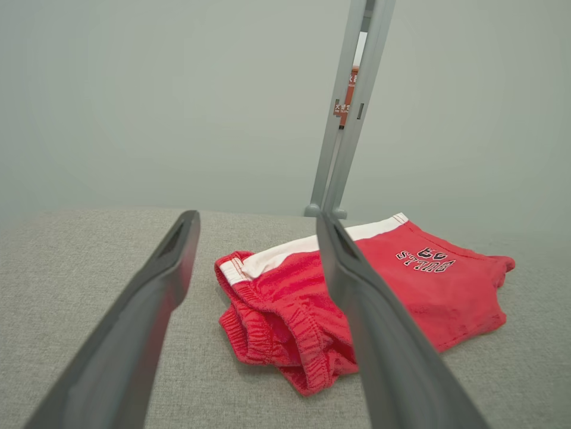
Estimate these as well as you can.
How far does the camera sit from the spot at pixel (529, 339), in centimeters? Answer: About 29.2 centimeters
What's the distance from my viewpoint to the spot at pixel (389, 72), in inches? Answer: About 24.6 inches
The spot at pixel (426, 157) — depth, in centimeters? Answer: About 73.0 centimeters
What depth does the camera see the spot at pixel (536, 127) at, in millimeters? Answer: About 719 millimeters
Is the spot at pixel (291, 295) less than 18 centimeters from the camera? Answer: Nope
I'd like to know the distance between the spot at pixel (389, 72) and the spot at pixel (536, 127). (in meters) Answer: About 0.387 meters
